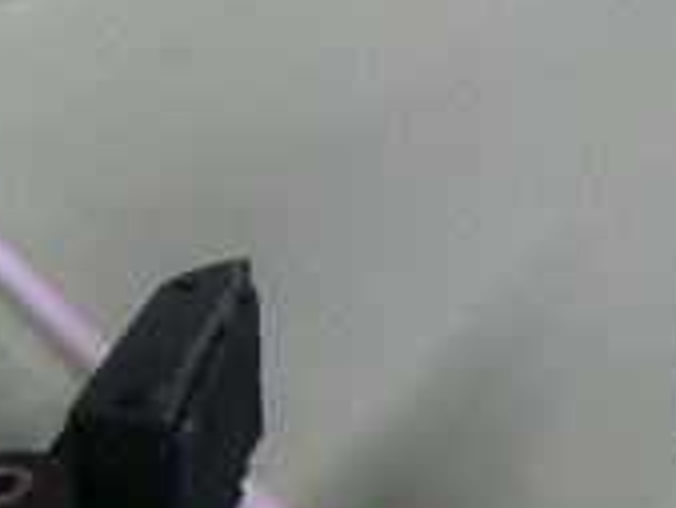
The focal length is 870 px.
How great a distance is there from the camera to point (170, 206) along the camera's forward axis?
16.7cm

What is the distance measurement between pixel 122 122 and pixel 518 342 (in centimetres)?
8.8

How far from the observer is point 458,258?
165 mm

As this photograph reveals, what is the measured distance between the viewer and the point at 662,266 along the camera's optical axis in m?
0.17

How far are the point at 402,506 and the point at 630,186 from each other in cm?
8.2

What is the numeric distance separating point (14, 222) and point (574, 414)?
107mm

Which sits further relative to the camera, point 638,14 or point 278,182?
point 638,14

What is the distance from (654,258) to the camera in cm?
16.8

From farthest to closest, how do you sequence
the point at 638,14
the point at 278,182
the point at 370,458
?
the point at 638,14
the point at 278,182
the point at 370,458

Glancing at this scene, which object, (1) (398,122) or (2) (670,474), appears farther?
(1) (398,122)

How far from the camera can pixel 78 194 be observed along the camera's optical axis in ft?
0.55

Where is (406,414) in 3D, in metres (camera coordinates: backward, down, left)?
(-0.150, 0.028, -0.012)

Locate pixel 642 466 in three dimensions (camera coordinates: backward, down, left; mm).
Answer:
(-148, 37, -54)

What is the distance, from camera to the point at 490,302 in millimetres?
162

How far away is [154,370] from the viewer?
0.08 metres

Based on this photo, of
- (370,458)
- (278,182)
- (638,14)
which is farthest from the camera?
(638,14)

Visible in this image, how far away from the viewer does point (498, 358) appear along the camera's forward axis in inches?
6.15

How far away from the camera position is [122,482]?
0.07 metres

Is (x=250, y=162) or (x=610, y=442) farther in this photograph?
(x=250, y=162)

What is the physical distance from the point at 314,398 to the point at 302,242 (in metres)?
0.03

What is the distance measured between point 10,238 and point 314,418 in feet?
0.21

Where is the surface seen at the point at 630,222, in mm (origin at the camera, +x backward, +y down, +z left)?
(-172, -6, -59)

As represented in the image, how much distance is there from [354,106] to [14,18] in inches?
2.83
